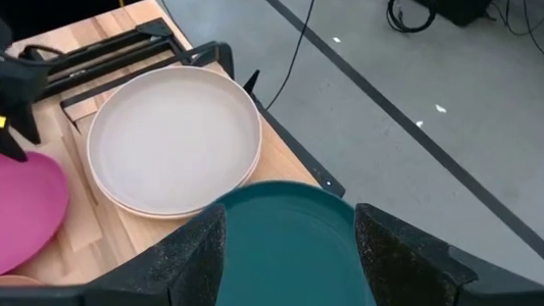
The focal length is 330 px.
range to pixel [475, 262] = 6.7 centimetres
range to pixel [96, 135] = 38.2 centimetres
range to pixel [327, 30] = 215.7 centimetres
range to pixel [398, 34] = 216.1 centimetres
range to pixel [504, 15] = 228.0 centimetres
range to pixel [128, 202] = 34.7 centimetres
